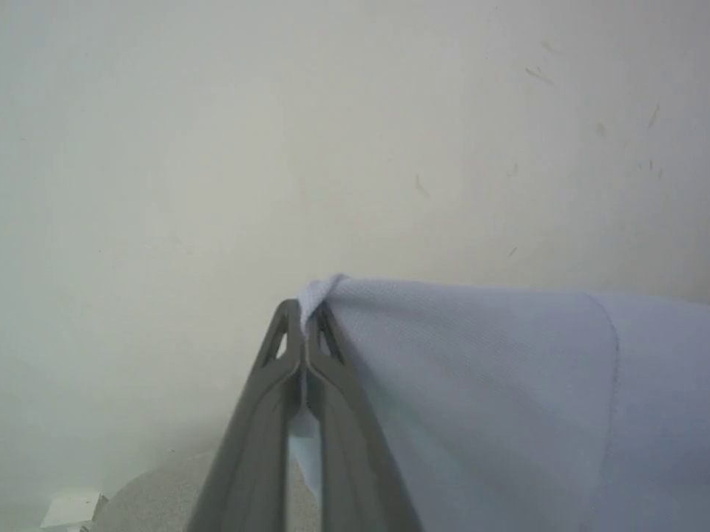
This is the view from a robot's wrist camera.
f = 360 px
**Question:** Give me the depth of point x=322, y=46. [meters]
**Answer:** about 0.331m

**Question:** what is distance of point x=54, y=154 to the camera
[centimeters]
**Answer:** about 32.9cm

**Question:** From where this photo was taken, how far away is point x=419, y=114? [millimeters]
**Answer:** about 369mm

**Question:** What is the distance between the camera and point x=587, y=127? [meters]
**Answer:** about 0.382m

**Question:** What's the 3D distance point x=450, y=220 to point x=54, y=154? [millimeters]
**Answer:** about 436mm

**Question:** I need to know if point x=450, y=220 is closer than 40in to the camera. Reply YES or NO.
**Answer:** YES

